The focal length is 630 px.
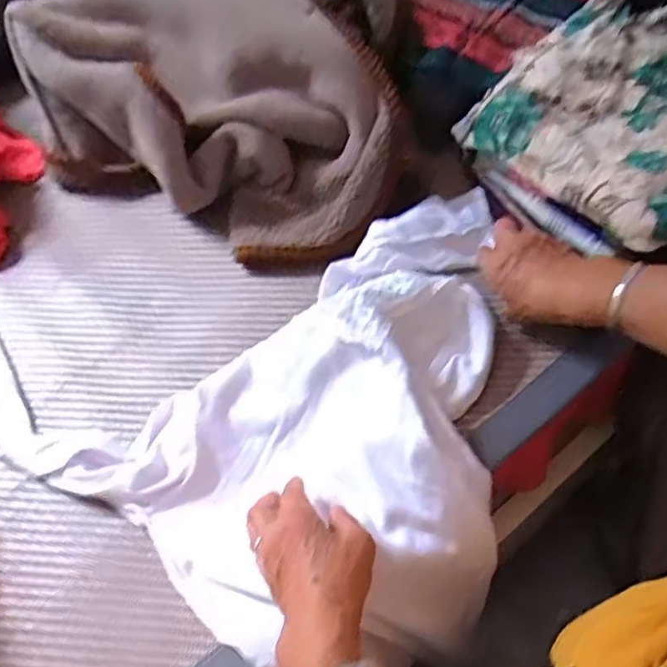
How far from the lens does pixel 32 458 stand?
586 millimetres

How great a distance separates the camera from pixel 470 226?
2.197 ft

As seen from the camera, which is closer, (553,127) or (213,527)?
(213,527)

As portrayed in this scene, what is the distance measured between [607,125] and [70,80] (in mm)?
498

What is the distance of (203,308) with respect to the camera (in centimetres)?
68.6

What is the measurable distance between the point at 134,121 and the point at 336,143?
0.191 meters

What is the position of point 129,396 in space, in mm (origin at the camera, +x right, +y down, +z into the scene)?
(-193, 68, 634)

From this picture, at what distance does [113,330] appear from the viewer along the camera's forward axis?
0.692m

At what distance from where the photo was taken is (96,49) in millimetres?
727

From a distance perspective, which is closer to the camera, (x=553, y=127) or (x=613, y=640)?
(x=613, y=640)

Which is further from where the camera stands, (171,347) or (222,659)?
(171,347)

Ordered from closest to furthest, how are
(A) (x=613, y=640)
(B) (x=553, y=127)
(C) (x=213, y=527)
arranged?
1. (A) (x=613, y=640)
2. (C) (x=213, y=527)
3. (B) (x=553, y=127)

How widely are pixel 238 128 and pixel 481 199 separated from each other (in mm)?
256

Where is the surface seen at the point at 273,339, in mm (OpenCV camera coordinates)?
(-51, 12, 591)

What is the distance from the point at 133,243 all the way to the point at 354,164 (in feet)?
0.845

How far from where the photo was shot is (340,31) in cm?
72.5

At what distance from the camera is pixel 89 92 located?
2.253ft

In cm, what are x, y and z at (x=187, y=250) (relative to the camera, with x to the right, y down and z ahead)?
(-15.1, -7.7, 73.1)

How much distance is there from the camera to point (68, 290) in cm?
73.3

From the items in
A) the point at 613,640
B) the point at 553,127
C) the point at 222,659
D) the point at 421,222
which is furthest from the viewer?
the point at 421,222

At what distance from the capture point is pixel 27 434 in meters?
0.604

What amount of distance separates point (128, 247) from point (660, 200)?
53.9 centimetres

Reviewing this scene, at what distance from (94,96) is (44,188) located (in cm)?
18.0
